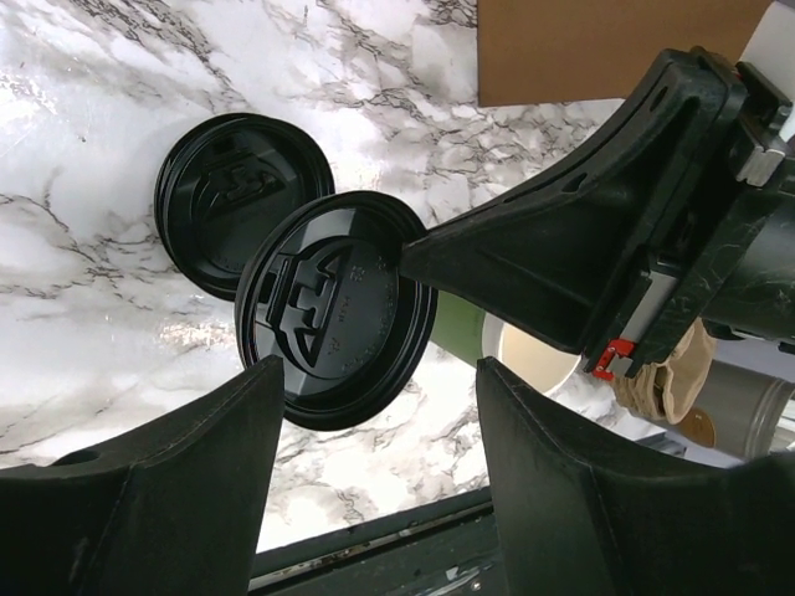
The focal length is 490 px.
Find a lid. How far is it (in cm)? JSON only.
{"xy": [324, 303], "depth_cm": 18.6}
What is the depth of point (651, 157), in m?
0.146
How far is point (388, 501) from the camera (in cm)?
39.2
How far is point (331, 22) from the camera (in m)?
0.270
